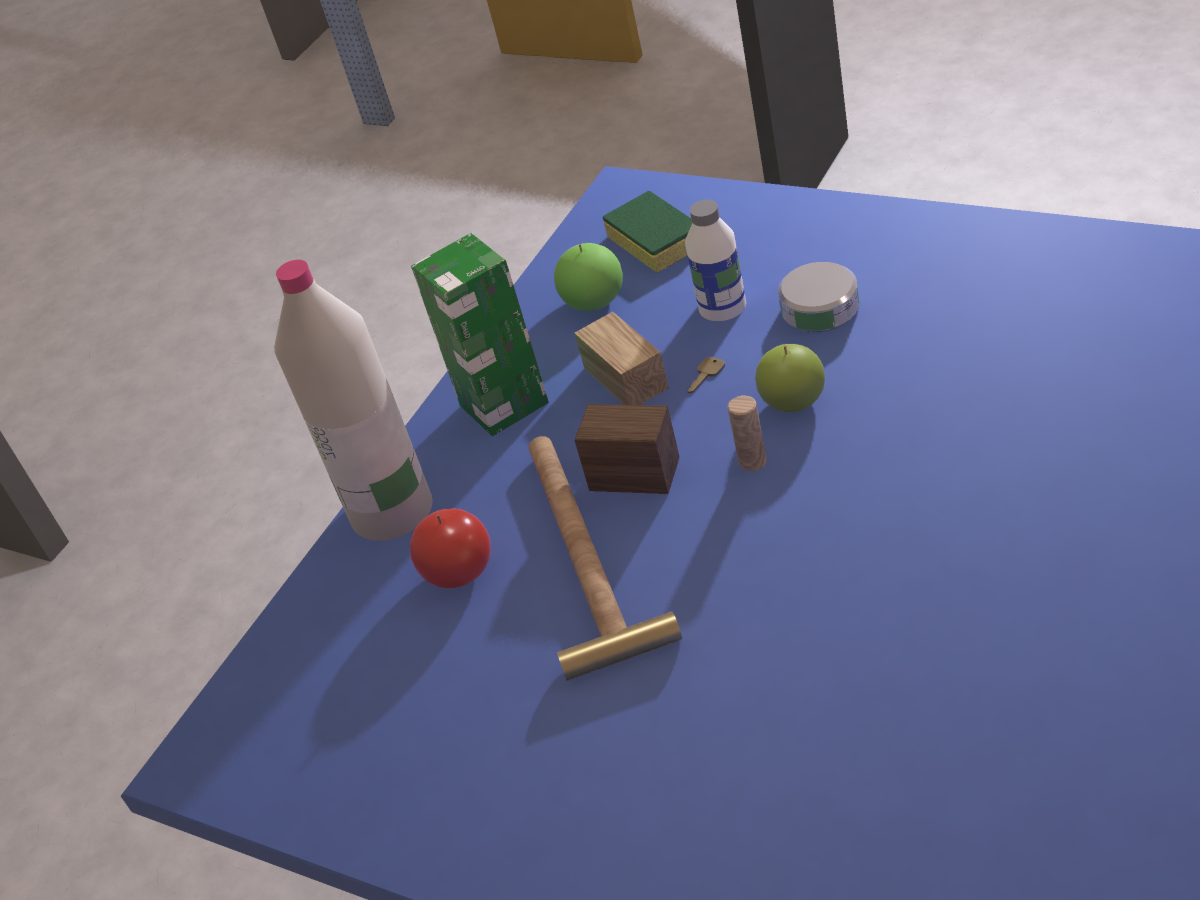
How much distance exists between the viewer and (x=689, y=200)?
6.363ft

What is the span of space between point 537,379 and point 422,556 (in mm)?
275

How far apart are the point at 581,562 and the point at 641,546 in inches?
2.66

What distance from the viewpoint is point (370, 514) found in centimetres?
158.7

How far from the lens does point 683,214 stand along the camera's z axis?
1866 millimetres

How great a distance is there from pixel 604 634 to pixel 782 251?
0.593m

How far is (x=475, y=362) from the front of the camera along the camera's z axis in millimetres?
1630

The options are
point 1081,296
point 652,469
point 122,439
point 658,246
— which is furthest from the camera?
point 122,439

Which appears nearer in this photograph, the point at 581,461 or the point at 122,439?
the point at 581,461

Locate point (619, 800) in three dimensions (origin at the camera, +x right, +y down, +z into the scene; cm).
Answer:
(1.6, 29.1, 132.6)

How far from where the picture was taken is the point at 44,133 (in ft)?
13.393

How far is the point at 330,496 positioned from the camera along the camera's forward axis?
2835mm

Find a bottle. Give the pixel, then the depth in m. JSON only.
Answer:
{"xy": [349, 408], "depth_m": 1.495}

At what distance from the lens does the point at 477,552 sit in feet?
4.942

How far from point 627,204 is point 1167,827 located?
990 mm

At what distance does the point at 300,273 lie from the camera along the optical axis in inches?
56.28

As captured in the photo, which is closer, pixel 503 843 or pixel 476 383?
pixel 503 843

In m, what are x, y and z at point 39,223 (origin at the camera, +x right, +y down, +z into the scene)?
(-1.319, -0.533, 3.752)

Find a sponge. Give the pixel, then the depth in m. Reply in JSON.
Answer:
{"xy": [649, 230], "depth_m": 1.857}
